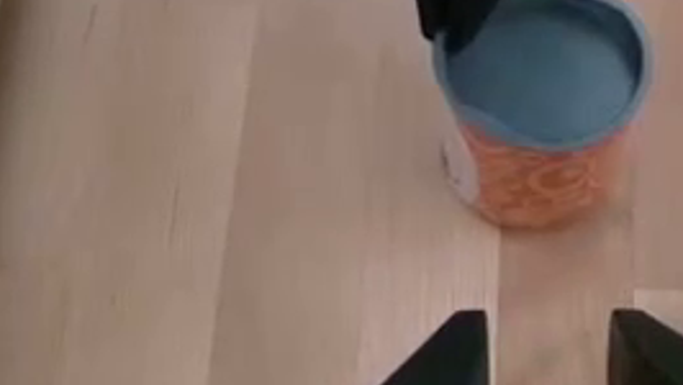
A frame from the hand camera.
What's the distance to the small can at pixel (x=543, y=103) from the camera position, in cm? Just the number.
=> 24.6
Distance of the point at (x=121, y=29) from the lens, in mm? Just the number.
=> 316
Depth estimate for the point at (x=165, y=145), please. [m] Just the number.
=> 0.300
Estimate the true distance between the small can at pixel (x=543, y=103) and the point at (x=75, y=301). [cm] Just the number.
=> 16.2
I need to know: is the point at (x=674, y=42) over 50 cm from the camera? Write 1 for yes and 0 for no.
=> 0
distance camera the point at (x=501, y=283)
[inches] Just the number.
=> 11.0
